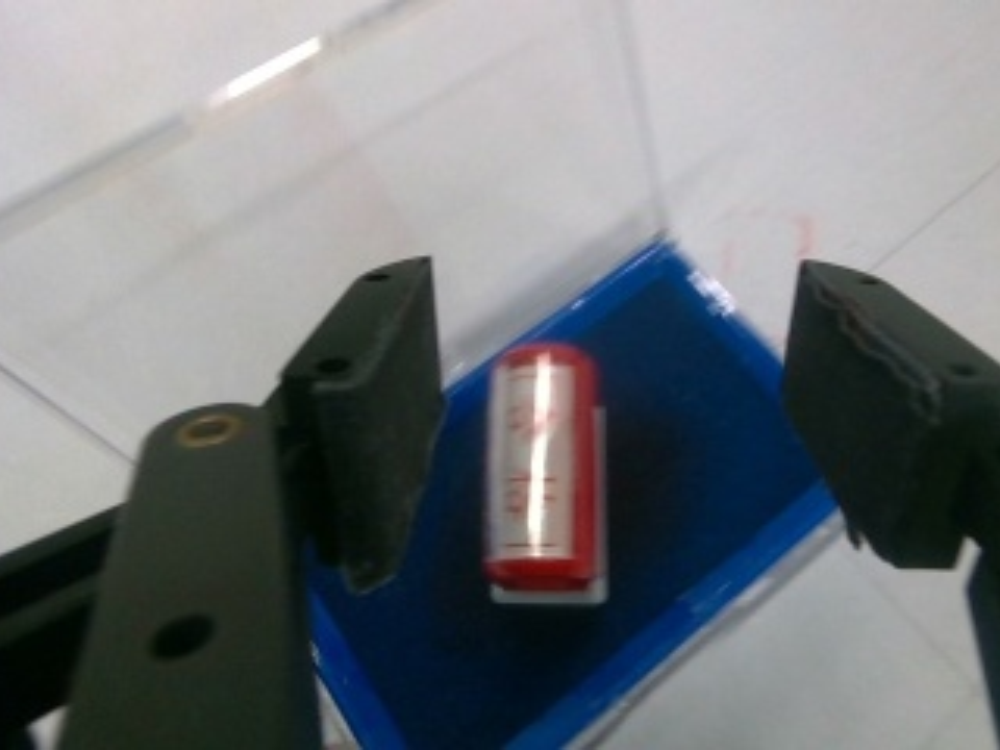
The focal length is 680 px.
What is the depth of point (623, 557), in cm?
15.8
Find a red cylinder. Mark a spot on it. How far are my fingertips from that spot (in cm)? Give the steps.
Where the fingertips would meet: pixel (598, 346), depth ≈ 10.8 cm
Red cylinder: pixel (542, 470), depth ≈ 13.6 cm
Forward = object depth - fingertip depth = 13.6 - 10.8 = 2.8 cm
Right of the fingertips ≈ -1.0 cm
Down from the fingertips ≈ 2.4 cm
Total distance = √(forward² + right² + down²) = √(2.8² + (-1.0)² + 2.4²) = 3.8 cm
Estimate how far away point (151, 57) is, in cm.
23.7
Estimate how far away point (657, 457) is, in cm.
16.7
